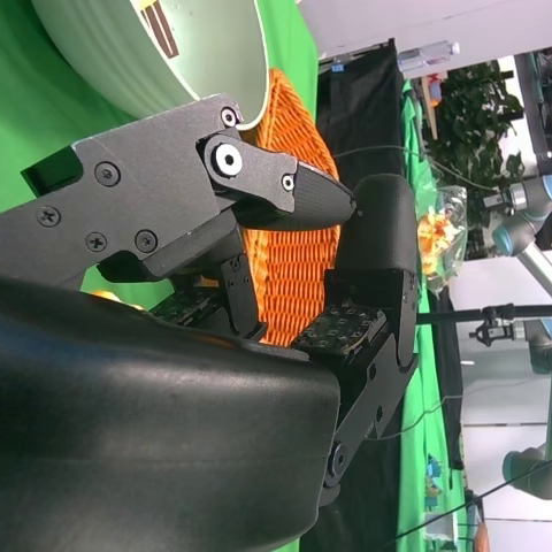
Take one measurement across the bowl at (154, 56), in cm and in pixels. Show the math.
Real size ≈ 15.5 cm
Edges: (70, 64), (267, 64)
Apparent size = 267 - 70 = 197 px
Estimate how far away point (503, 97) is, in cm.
447.9
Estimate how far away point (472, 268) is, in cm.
208.0
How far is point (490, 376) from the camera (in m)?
1.67
